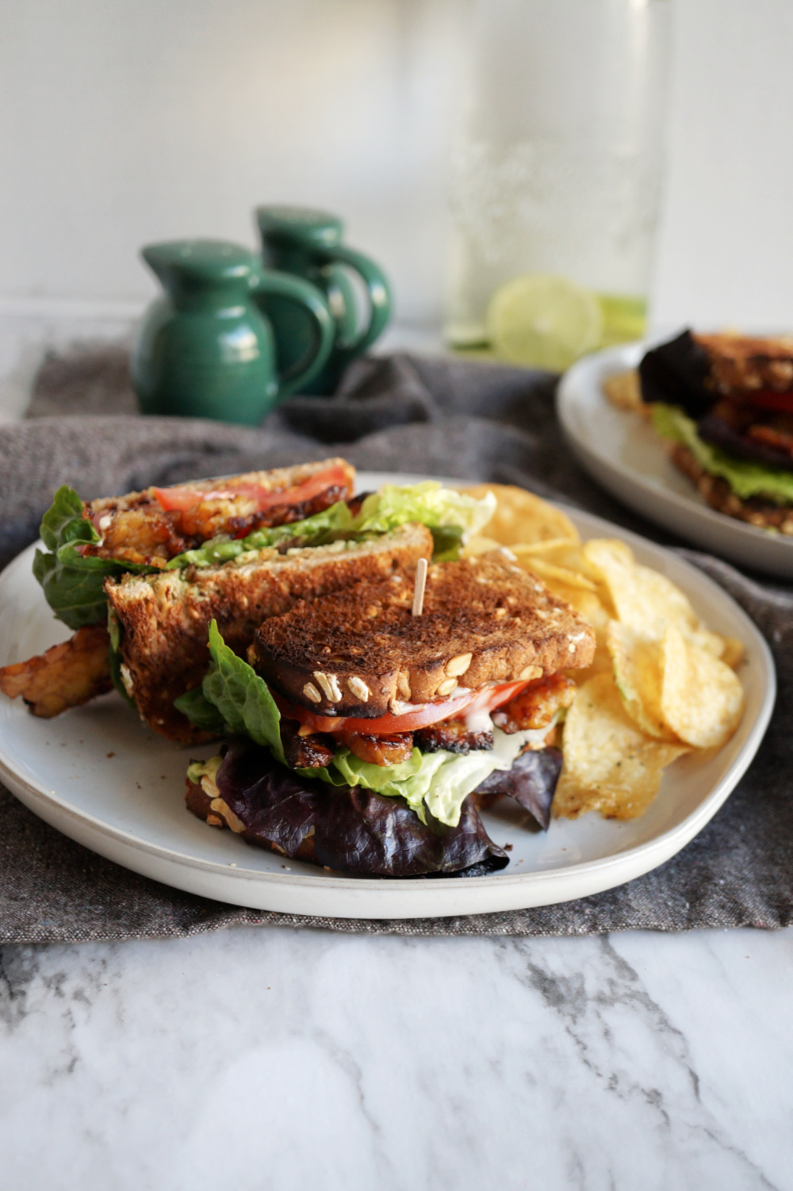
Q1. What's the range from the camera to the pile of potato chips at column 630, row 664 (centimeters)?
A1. around 48 cm

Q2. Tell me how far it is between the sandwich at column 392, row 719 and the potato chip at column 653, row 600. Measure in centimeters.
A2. around 13 cm

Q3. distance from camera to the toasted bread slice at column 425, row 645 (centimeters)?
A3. around 43 cm

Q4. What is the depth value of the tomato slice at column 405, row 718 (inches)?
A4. around 17 in

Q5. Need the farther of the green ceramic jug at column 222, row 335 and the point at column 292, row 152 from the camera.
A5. the point at column 292, row 152

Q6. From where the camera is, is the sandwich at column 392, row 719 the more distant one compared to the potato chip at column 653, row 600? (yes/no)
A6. no

